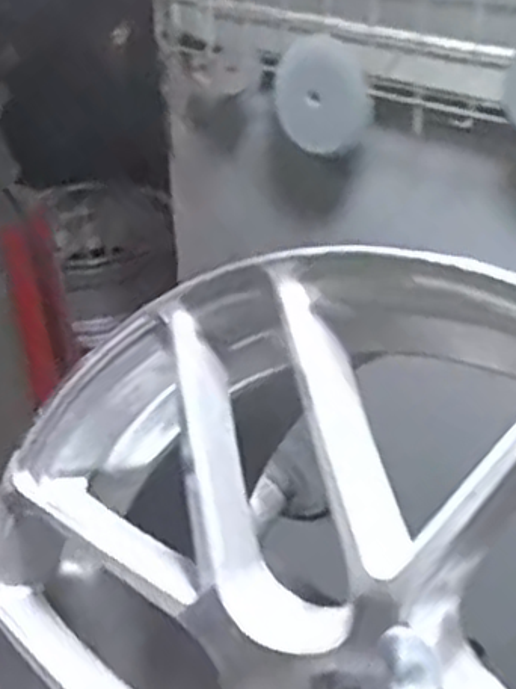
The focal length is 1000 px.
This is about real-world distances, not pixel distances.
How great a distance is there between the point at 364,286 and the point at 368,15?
462mm

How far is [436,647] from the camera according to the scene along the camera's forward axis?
43.1 cm

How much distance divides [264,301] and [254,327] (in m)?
0.03

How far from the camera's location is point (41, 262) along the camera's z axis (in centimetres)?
180.5

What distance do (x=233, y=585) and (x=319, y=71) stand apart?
0.54 m

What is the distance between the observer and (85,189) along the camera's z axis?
2.34 meters

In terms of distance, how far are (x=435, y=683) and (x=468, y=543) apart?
0.06 m

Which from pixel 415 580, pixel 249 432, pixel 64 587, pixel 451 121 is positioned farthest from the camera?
pixel 451 121

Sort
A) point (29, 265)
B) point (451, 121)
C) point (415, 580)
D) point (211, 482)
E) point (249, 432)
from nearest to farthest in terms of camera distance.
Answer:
point (415, 580), point (211, 482), point (249, 432), point (451, 121), point (29, 265)

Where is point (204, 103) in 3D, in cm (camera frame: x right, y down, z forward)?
(-5.8, -25.8, 105.3)

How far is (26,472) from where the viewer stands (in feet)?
1.90

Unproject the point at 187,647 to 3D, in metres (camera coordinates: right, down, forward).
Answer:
(-0.041, 0.175, 0.599)

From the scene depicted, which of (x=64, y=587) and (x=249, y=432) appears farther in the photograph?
(x=249, y=432)

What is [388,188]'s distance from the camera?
0.92 meters

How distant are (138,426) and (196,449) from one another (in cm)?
8.7

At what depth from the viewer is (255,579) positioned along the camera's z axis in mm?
509

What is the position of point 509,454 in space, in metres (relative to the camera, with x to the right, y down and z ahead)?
(0.100, 0.043, 0.404)

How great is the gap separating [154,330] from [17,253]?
125.8 cm

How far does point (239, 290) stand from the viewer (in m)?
0.50

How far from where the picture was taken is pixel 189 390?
1.667 feet

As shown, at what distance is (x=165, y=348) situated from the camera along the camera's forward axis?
0.54 m

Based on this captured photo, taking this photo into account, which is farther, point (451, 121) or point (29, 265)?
point (29, 265)
